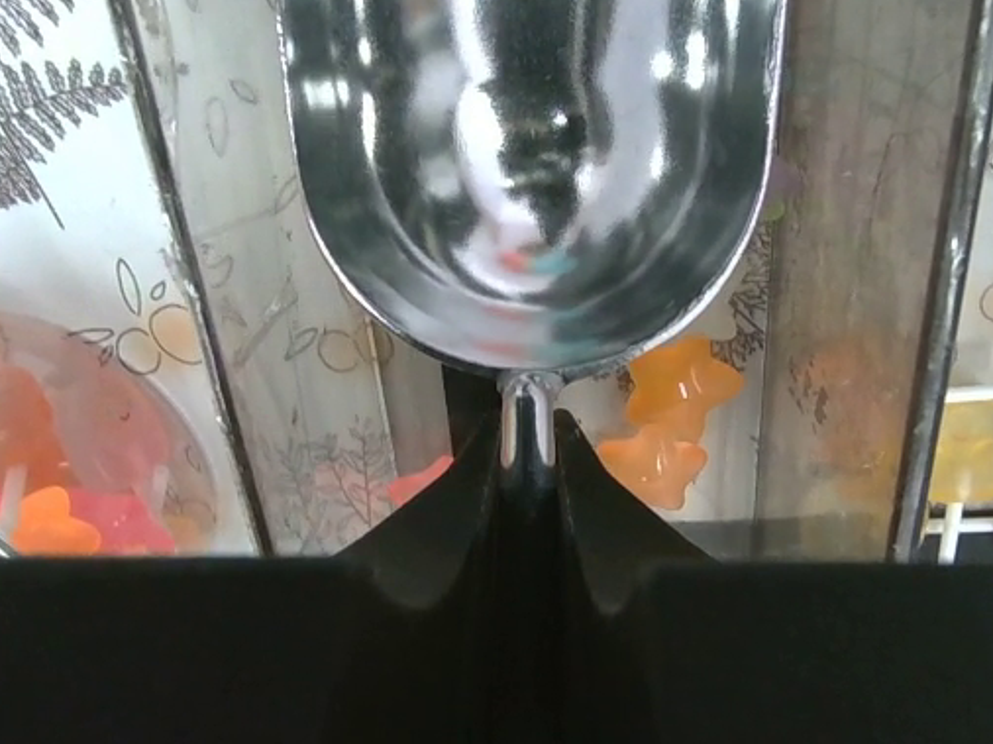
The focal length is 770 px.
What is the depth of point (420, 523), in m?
0.09
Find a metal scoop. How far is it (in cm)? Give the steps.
Pixel: (532, 36)
Opposite edges: (297, 157), (768, 157)
Size in pixels = 768 - 297 = 471 px
Real size ≈ 6.6 cm
Distance from the camera = focal length * real size / size in pixels = 770 * 6.6 / 471 = 10.8 cm
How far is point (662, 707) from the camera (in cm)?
3.1
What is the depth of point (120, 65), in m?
0.13
